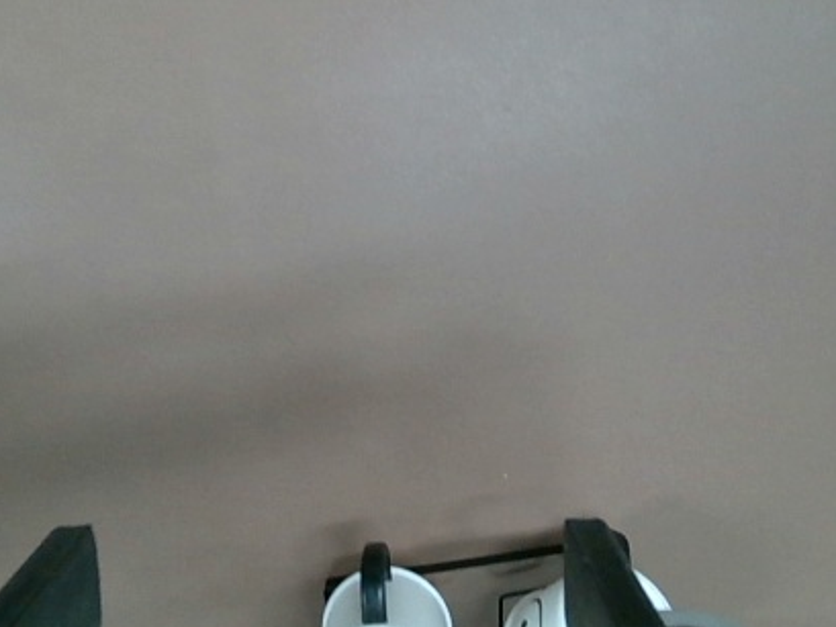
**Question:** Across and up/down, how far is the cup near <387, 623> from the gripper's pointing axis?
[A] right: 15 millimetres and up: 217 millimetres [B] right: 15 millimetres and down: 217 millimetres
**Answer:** [B]

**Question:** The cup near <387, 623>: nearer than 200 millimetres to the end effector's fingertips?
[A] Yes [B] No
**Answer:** [B]

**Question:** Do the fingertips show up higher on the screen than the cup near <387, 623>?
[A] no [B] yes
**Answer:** [B]

